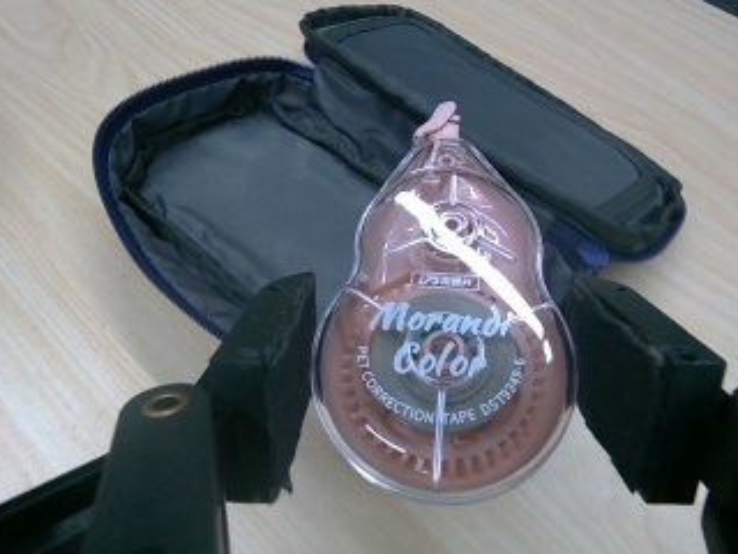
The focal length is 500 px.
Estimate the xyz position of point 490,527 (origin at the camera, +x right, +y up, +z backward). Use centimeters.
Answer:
(4.7, -9.7, -19.1)

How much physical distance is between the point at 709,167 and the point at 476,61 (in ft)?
0.49

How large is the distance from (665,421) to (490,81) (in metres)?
0.24

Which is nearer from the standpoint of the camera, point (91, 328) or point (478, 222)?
point (478, 222)

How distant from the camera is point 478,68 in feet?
0.91

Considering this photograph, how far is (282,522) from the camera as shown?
7.56 inches

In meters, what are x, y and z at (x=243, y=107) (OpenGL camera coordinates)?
(-0.068, 0.093, -0.277)

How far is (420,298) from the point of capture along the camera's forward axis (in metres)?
0.09

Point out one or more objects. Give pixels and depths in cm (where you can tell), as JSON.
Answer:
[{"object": "case", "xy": [259, 174], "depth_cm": 26.0}, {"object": "clear pink correction tape dispenser", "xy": [441, 335]}]

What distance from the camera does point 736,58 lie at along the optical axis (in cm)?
32.3

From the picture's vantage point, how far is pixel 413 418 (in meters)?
0.08

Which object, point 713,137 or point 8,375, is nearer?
point 8,375

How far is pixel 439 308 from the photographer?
8.6cm

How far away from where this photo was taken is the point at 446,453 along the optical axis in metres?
0.08

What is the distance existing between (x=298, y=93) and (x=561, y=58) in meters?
0.17

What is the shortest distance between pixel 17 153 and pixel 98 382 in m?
0.15

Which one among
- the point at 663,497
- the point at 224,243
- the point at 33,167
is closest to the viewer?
the point at 663,497

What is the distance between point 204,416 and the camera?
2.55 inches
